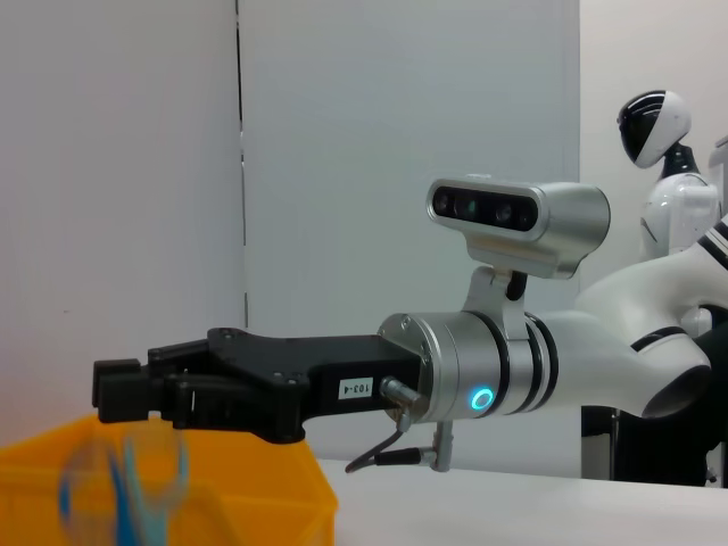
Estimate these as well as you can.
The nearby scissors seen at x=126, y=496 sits 0.423m from the camera.
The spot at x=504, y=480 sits 0.756m from the camera.
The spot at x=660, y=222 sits 1.923m from the camera.
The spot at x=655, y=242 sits 1.951m from the camera.
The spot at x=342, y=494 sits 0.723m from the camera.
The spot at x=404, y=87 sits 0.804m from the camera.
